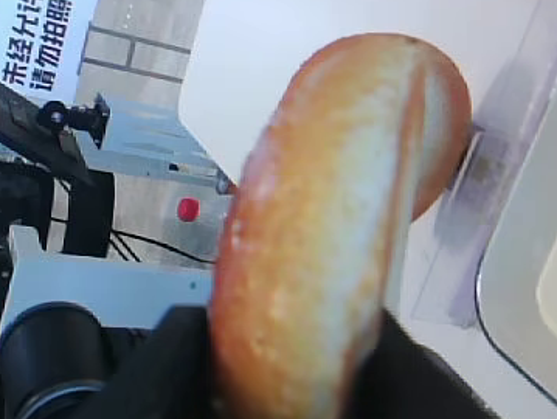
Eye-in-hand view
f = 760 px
The distance from the camera to the spot at x=384, y=258 is 0.097 meters.
The spot at x=551, y=67 has a depth from the camera of 0.309 meters.
Of the spot at x=207, y=14 and the spot at x=289, y=340, the one in front from the camera's view is the spot at x=289, y=340.
The camera is separated from the spot at x=231, y=14 by 0.622 meters.
From the look of it, the spot at x=204, y=388 is 0.109 meters from the camera.
The spot at x=124, y=357 has a depth from the camera of 0.426 meters.
The spot at x=289, y=340 and the spot at x=384, y=258 are 0.016 meters apart.
